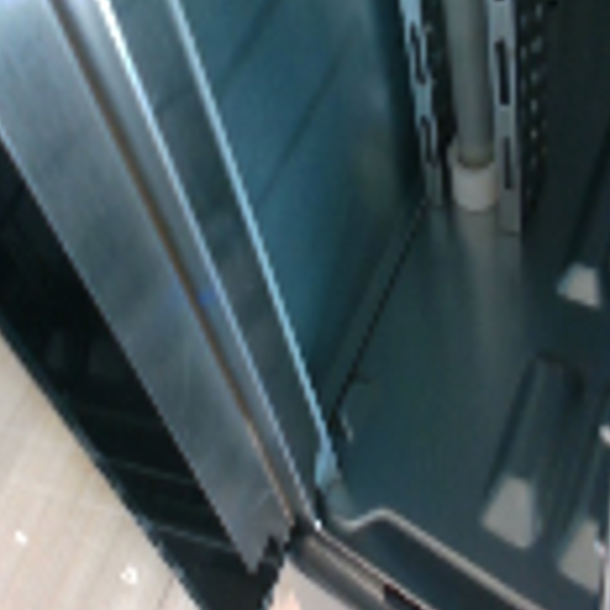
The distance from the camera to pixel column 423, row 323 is 7 inches.
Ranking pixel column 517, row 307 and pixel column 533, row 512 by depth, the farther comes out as pixel column 517, row 307.
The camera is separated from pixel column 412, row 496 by 6 inches.
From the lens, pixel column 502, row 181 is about 7 inches away.
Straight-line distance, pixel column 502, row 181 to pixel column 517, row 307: 1 inch.
